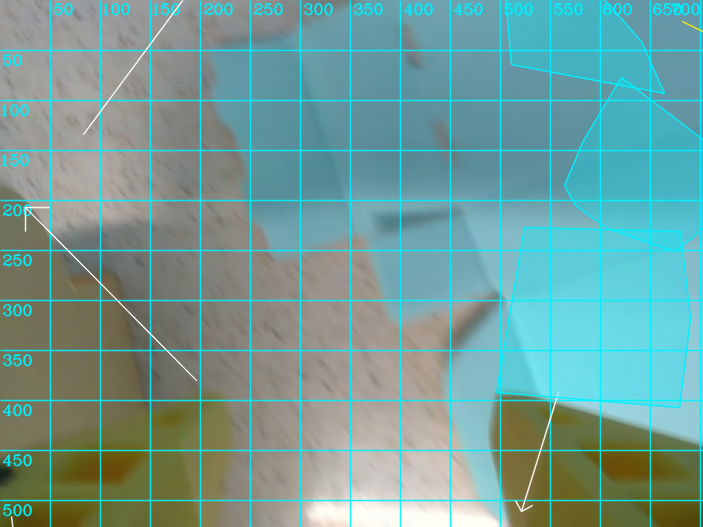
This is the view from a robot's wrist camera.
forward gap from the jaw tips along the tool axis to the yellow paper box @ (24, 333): 4.9 cm
